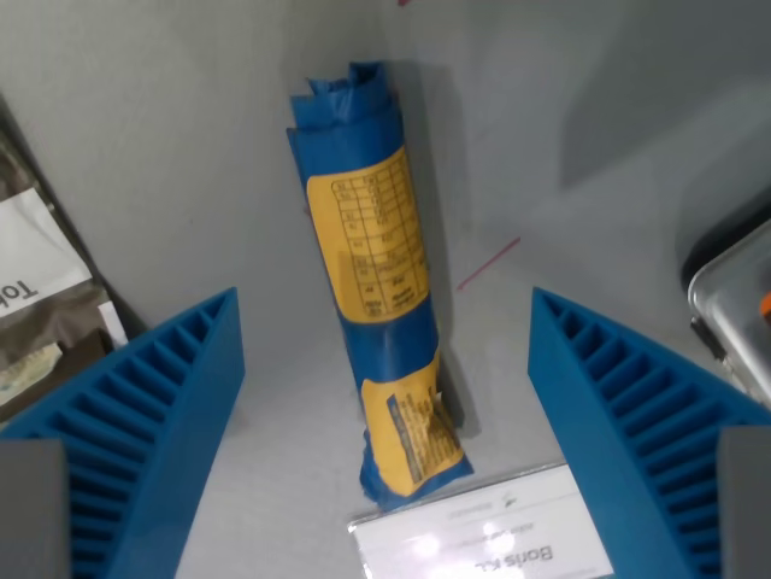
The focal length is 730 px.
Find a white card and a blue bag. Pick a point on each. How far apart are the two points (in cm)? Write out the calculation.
White card: pixel (482, 543), depth ≈ 30.6 cm
Blue bag: pixel (375, 265), depth ≈ 22.4 cm
Offset across the image ≈ 12.0 cm
Depth offset = 30.6 - 22.4 = 8.2 cm
Total distance = √(offset across the image² + depth offset²) = √(12.0² + 8.2²) = 14.5 cm
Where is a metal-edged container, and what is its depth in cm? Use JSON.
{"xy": [734, 315], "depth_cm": 24.6}
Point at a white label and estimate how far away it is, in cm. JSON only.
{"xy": [34, 251], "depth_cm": 25.3}
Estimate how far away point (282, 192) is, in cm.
24.8
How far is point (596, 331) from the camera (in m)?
0.13
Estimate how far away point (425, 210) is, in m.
0.25
